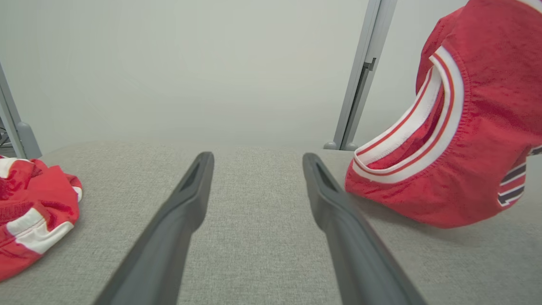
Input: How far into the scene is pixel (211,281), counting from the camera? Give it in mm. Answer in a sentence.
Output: The range from the camera to pixel (211,281) is 203 millimetres.
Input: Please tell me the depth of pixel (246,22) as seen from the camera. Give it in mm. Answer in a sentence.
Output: Pixel (246,22) is at a depth of 577 millimetres.
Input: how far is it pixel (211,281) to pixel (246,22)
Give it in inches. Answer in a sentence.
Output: Measured point to point, pixel (211,281) and pixel (246,22) are 22.8 inches apart.
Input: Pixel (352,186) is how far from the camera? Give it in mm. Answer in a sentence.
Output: The z-distance from the camera to pixel (352,186) is 290 millimetres.
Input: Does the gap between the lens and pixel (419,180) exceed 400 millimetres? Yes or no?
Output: no
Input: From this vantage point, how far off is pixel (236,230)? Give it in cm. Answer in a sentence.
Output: In camera coordinates, pixel (236,230) has a depth of 25.1 centimetres.
